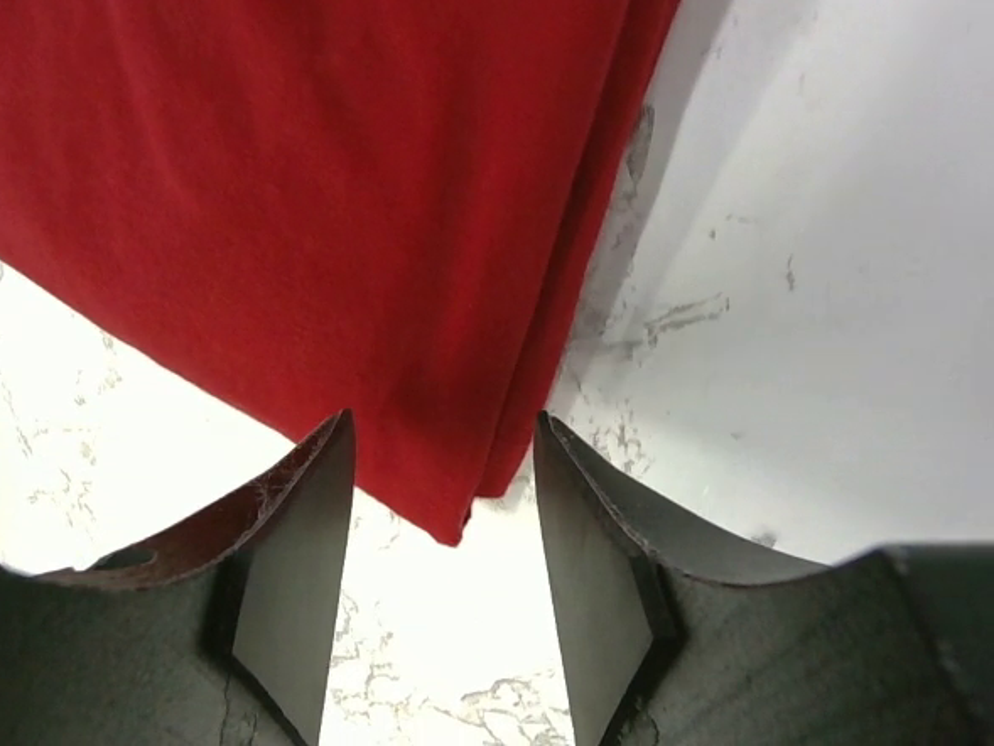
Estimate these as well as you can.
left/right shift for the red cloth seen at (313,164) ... Left 0.03 m
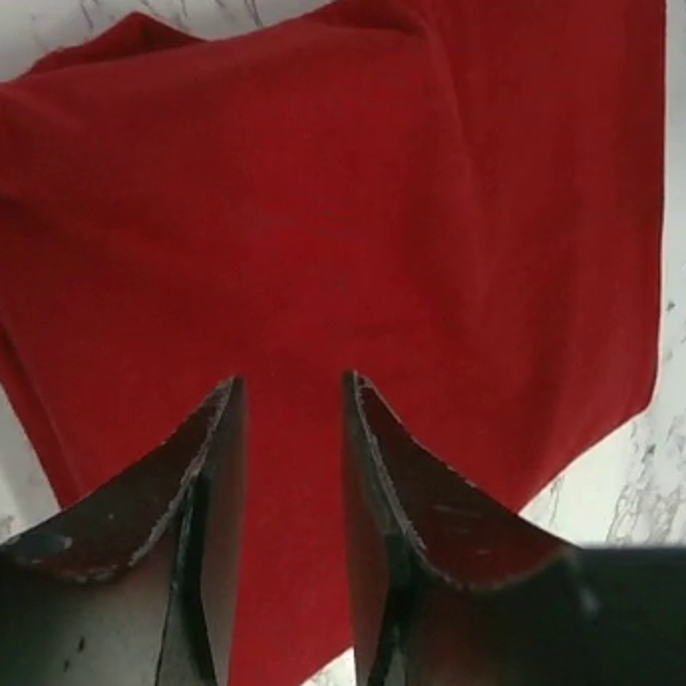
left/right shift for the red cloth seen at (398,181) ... Right 0.03 m
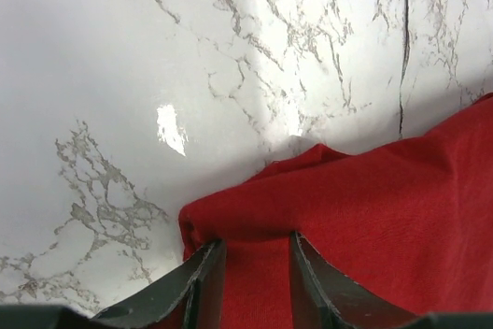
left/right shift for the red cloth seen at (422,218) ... Right 0.08 m
